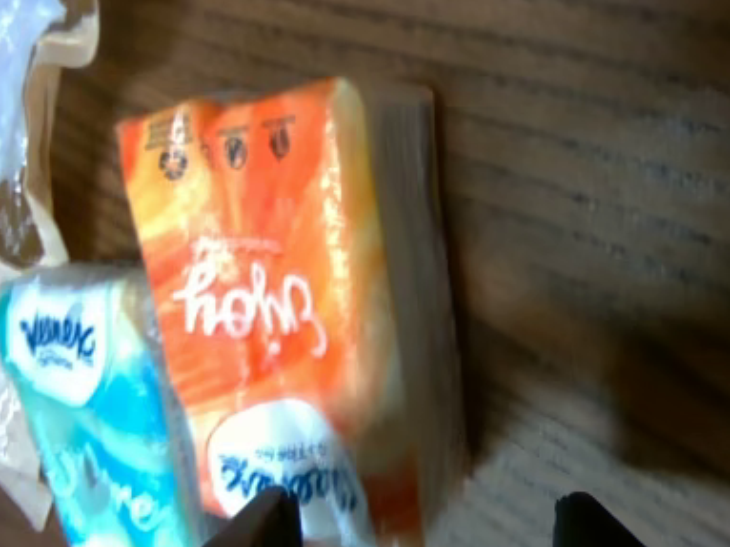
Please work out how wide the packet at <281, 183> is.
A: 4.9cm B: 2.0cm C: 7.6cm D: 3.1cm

A

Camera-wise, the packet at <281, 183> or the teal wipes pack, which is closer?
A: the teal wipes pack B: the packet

B

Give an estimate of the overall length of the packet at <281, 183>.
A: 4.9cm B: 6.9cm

B

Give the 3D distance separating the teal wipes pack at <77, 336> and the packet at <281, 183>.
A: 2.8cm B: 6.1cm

B

